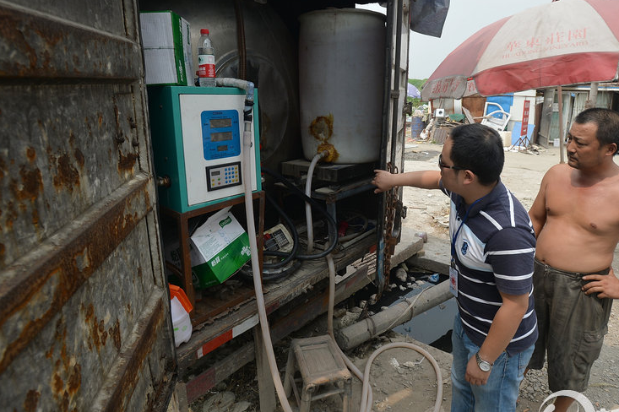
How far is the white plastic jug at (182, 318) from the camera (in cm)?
195.1
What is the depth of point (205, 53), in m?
2.070
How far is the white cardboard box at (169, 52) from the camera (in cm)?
182.8
